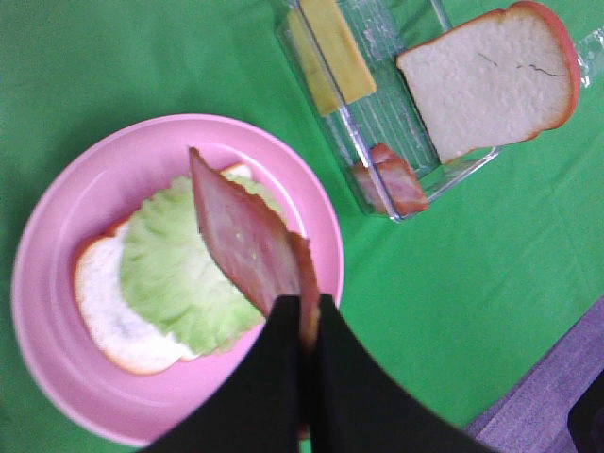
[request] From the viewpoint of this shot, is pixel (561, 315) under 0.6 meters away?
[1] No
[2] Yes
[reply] 2
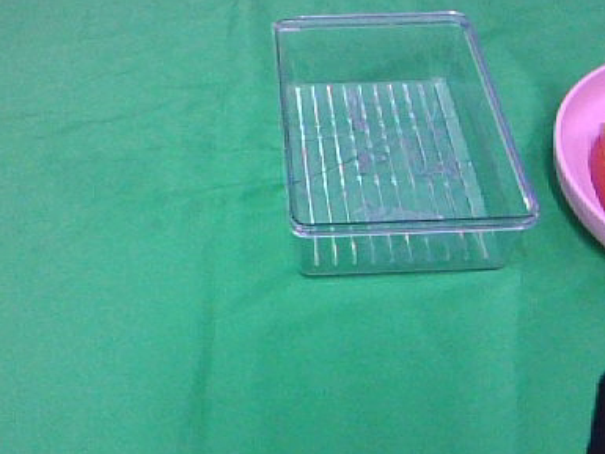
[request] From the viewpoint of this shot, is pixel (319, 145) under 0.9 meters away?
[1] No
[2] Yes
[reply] 2
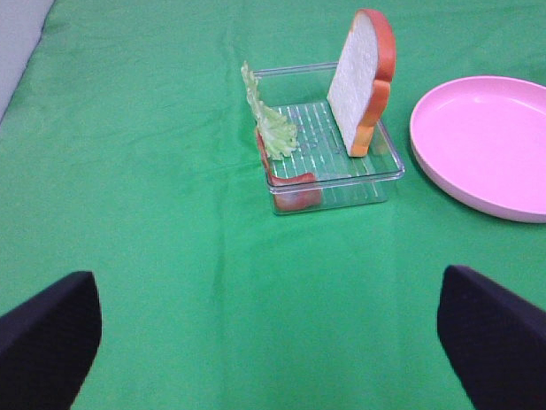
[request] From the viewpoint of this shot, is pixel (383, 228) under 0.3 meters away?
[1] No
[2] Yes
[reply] 1
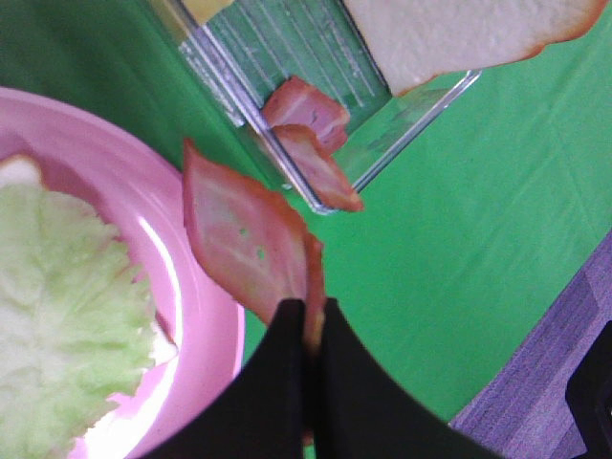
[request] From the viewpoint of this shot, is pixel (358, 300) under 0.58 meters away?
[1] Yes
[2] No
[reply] 1
